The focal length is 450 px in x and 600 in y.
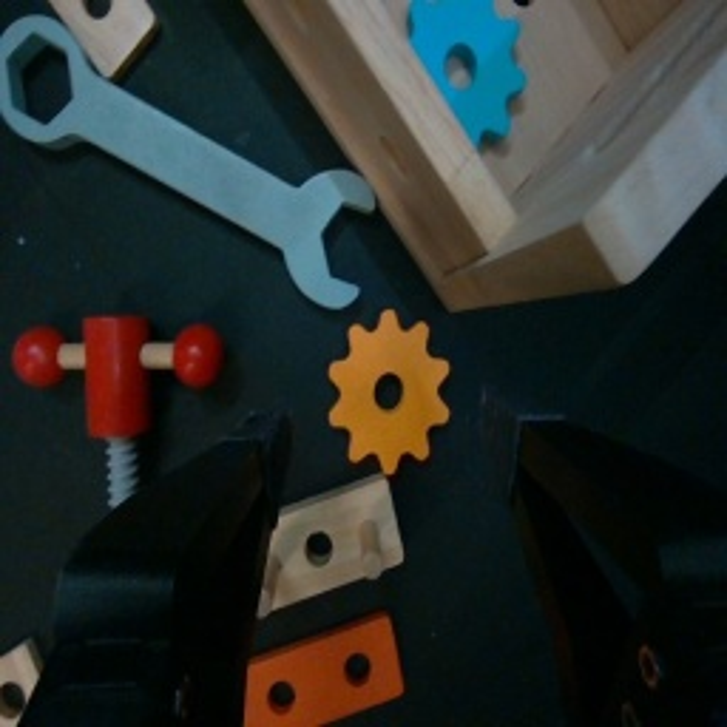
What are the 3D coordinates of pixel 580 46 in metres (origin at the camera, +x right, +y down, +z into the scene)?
(0.095, -0.104, 0.192)

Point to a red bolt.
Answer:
(109, 370)

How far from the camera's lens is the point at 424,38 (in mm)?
183

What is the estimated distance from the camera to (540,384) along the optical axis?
223mm

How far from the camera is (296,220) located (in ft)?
0.666

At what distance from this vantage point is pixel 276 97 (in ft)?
0.681

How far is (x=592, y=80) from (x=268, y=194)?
14.7 cm

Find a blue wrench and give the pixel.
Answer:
(171, 157)

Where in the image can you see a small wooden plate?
[319,546]

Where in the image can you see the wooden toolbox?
(540, 157)

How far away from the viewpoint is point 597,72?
19.2 centimetres

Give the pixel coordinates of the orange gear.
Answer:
(390,393)

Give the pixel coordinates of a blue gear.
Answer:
(464, 58)

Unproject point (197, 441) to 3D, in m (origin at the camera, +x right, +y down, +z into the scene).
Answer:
(-0.081, 0.028, 0.217)

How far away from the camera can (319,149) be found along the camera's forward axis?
20.8 cm

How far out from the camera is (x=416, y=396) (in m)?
0.217

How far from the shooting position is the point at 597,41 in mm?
192
